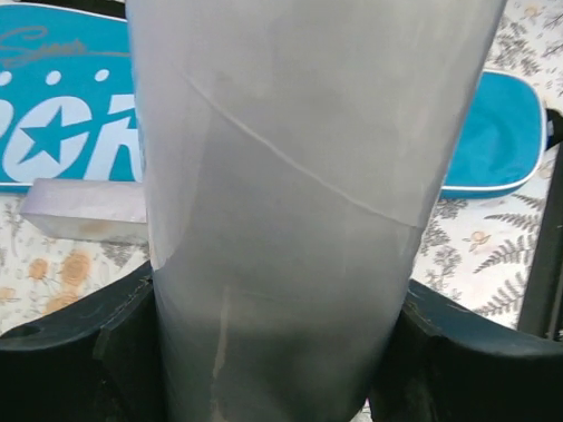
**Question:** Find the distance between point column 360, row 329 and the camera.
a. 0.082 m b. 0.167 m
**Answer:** a. 0.082 m

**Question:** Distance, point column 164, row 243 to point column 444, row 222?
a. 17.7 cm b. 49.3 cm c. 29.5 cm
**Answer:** c. 29.5 cm

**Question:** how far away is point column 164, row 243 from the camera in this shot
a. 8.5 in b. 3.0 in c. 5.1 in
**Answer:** b. 3.0 in

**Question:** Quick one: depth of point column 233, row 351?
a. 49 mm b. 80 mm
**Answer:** b. 80 mm

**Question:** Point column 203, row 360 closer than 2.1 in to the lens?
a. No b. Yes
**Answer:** a. No

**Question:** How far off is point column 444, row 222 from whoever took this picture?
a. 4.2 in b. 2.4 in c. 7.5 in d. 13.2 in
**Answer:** d. 13.2 in

